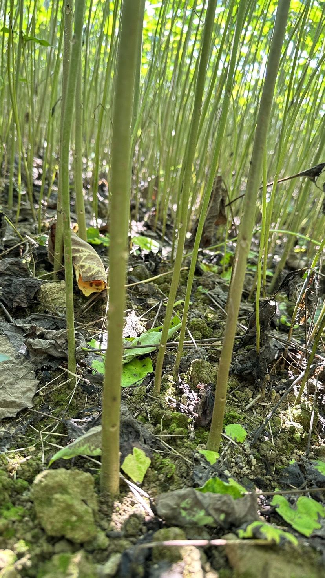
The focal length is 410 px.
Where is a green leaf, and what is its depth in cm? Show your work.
Pixel: (267, 533)
Opposite edges: (239, 529), (297, 540)
Span in the image = sqrt((297 - 239)**2 + (540 - 529)**2) = 59 px
Physical span ~ 4.5 cm
Distance = focal length * physical span / span in the image = 410 * 4.5 / 59 = 31.3 cm
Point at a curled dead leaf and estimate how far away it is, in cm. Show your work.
Pixel: (83, 264)
Opposite edges: (53, 225), (103, 290)
Span in the image = sqrt((103 - 53)**2 + (290 - 225)**2) = 82 px
Physical span ~ 12.4 cm
Distance = focal length * physical span / span in the image = 410 * 12.4 / 82 = 62.0 cm
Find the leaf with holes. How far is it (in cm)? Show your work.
Pixel: (82, 445)
Opposite edges: (48, 464), (101, 436)
Span in the image = sqrt((101 - 48)**2 + (464 - 436)**2) = 60 px
Physical span ~ 5.4 cm
Distance = focal length * physical span / span in the image = 410 * 5.4 / 60 = 36.9 cm
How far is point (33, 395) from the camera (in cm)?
46.6
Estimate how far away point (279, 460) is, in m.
0.451
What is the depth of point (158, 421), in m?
0.465
